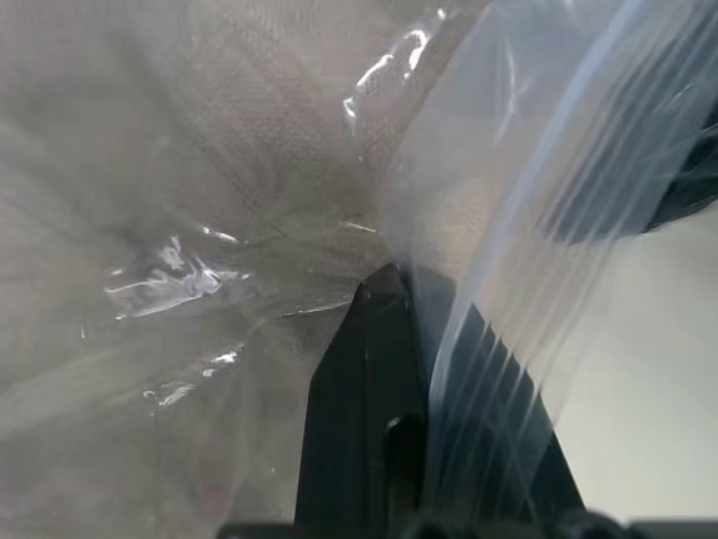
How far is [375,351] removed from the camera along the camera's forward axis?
0.069 metres

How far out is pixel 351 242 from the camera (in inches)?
4.14

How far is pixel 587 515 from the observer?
0.051m

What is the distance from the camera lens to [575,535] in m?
0.049

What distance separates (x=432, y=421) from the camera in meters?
0.064

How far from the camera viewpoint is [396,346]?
0.228 ft

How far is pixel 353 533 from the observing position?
5.0 cm
